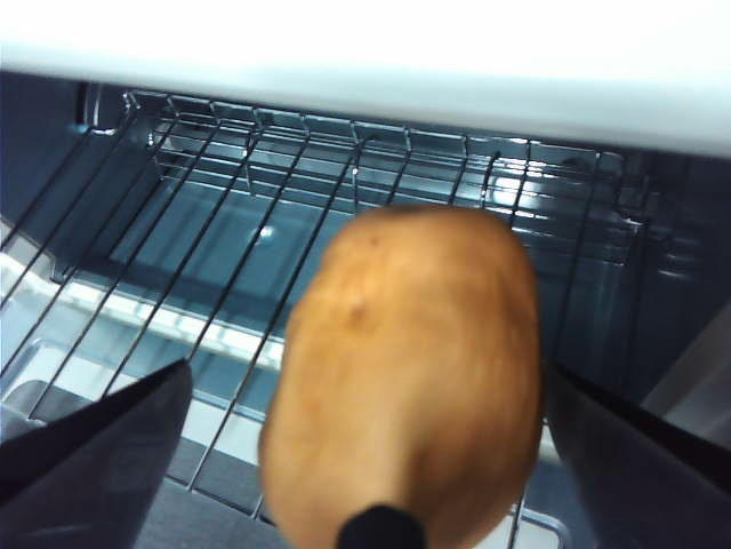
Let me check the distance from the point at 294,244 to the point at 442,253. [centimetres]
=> Straight line: 16.1 centimetres.
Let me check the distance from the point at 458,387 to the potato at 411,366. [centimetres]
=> Straight line: 0.9 centimetres.
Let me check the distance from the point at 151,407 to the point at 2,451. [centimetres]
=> Straight line: 2.8 centimetres.
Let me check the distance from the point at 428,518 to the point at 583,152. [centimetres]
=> Straight line: 22.1 centimetres.
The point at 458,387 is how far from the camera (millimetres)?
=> It's roughly 90 millimetres from the lens.
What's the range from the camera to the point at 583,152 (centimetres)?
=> Approximately 25.6 centimetres.
